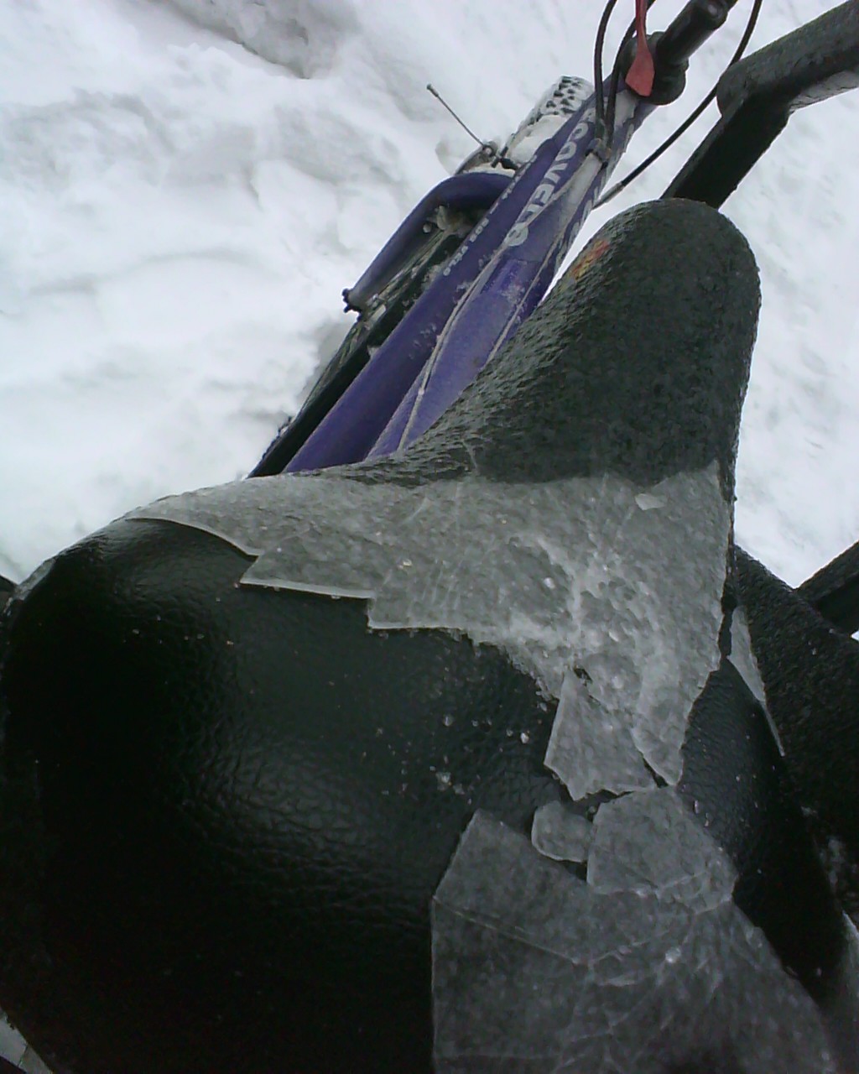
Of the purple bicycle frame at pixel (476, 295) and point (285, 682), which lies nearer to the camera?
Answer: The nearer one is point (285, 682).
Determine whether the purple painted tube at pixel (421, 326) is located at a distance greater than 40 cm from the camera.
Answer: Yes
What's farther from the viewpoint: point (771, 85) or point (521, 551)?
Answer: My answer is point (771, 85).
